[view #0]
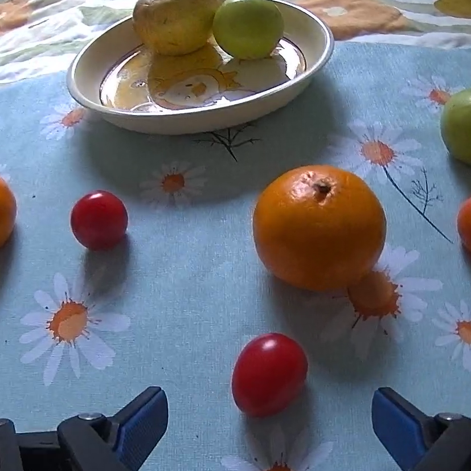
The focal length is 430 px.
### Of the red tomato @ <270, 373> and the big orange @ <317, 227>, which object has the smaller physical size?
The red tomato

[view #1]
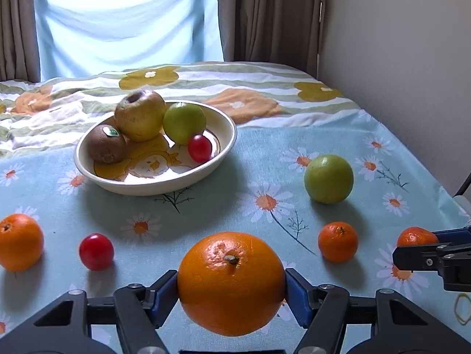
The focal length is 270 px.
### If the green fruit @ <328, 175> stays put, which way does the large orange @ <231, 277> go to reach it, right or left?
Right

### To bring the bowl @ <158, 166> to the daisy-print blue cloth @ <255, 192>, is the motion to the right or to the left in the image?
Right

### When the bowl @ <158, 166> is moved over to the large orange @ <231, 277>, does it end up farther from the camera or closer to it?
Closer

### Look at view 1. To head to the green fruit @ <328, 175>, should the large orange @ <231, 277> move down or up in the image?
Up

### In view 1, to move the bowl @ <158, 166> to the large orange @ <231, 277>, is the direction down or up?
Down

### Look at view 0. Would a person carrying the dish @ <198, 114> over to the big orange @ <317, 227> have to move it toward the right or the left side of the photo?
Right

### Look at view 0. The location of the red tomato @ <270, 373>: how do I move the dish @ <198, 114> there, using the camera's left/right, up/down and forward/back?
4.0 centimeters right / 13.1 centimeters down / 6.3 centimeters back

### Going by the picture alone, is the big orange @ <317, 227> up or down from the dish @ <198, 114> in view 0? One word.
Down

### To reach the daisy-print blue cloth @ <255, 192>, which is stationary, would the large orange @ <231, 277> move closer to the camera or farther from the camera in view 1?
Farther

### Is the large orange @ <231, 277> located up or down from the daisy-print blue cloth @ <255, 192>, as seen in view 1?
Down

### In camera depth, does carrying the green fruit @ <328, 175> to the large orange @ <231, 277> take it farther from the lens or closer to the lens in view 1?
Closer

